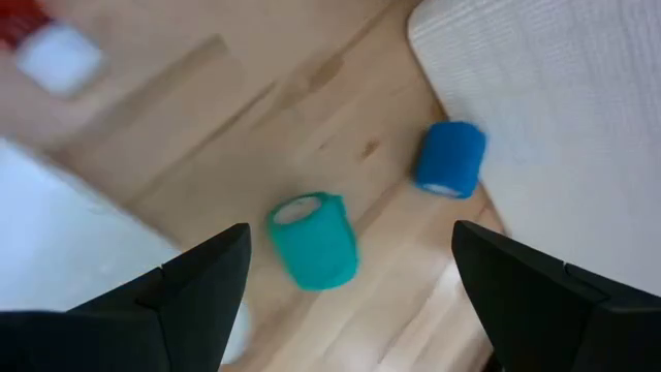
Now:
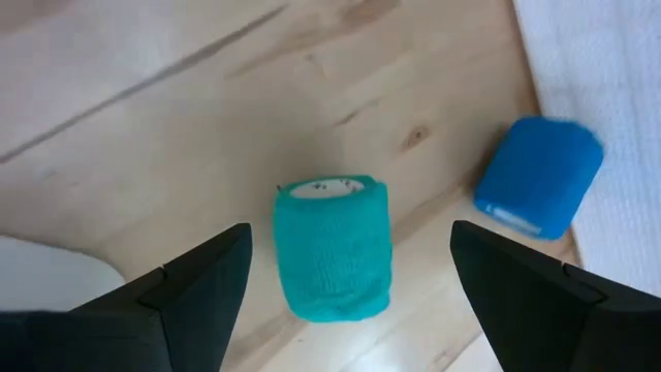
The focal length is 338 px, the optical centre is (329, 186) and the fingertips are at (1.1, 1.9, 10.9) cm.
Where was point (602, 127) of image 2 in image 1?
[482, 122]
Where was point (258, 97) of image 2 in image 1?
[266, 142]
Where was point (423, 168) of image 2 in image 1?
[379, 168]
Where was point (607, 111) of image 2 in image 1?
[484, 113]
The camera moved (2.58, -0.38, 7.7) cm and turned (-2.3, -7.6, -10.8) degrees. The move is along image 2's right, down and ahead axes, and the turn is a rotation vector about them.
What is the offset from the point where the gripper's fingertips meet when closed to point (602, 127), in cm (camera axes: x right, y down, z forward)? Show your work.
Match in image 1: (482, 122)
Lens distortion: small
Without the rotation = (482, 122) rotated by (2.3, 7.6, 10.8) degrees = (553, 139)
Parallax in x = 553 − 602 = -49 px
Pixels from centre = 553 − 329 = 224 px
Depth = (focal length × move right − pixels from centre × move ahead) ÷ parallax = (338 × 2.58 − 224 × 7.7) ÷ (-49) = (872.04 − 1724.8) ÷ (-49) = -852.76 ÷ (-49) = 17.4 cm
Right of the camera ≈ 14.3 cm
Down from the camera ≈ -3.1 cm
From the fingertips = (right, down, depth) − fingertips = (14.3, -3.1, 17.4) − (1.1, 1.9, 10.9) = (13.2, -5.0, 6.5) cm
Between the fingers? no
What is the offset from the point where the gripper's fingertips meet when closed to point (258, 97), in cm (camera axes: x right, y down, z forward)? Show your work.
Match in image 1: (266, 142)
Lens distortion: small
Without the rotation = (266, 142) rotated by (2.3, 7.6, 10.8) degrees = (322, 122)
Parallax in x = 322 − 258 = 64 px
Pixels from centre = 322 − 329 = -7 px
Depth = (focal length × move right − pixels from centre × move ahead) ÷ parallax = (338 × 2.58 − (-7) × 7.7) ÷ 64 = (872.04 − (-53.9)) ÷ 64 = 925.94 ÷ 64 = 14.5 cm
Right of the camera = (x − centre x) × depth ÷ focal length = (258 − 329) × 14.5 ÷ 338 = -3.0 cm
Down from the camera = (y − centre y) × depth ÷ focal length = (97 − 186) × 14.5 ÷ 338 = -3.8 cm
From the fingertips = (right, down, depth) − fingertips = (-3.0, -3.8, 14.5) − (1.1, 1.9, 10.9) = (-4.1, -5.7, 3.6) cm
Between the fingers? no
